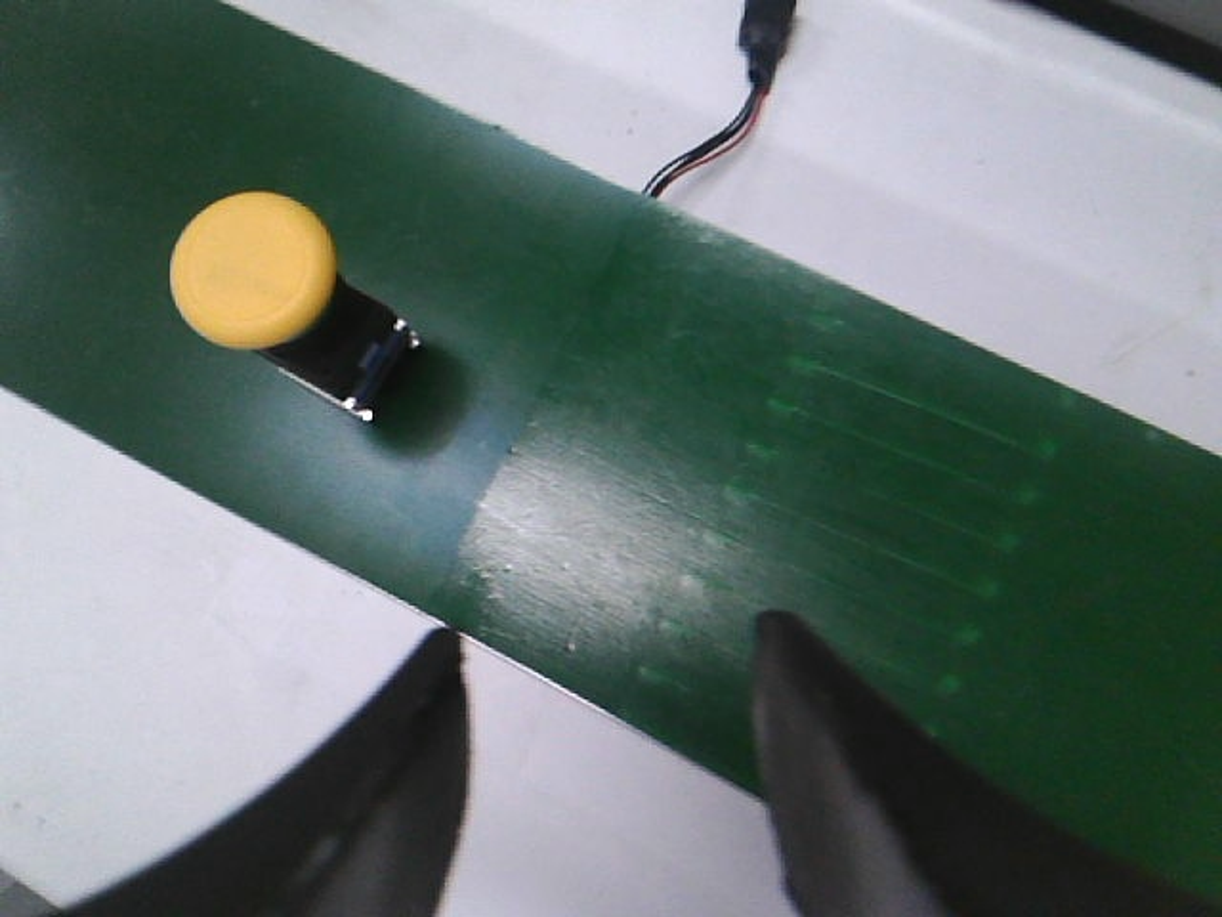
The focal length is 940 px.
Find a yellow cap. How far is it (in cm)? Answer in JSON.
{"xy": [252, 262], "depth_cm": 20.3}
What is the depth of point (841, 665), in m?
0.097
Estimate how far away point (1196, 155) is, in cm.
36.4
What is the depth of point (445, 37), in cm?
39.0
